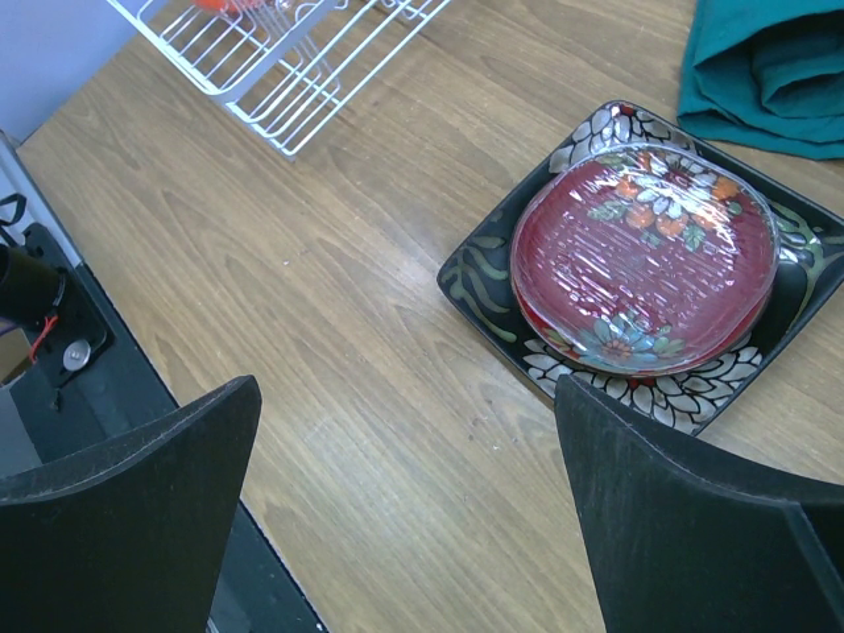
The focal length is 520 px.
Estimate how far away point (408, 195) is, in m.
0.426
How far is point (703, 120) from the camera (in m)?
0.365
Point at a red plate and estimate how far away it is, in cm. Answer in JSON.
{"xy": [642, 267], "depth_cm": 32.5}
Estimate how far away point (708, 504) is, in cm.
6.7
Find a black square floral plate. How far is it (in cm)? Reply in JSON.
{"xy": [683, 401], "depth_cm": 29.9}
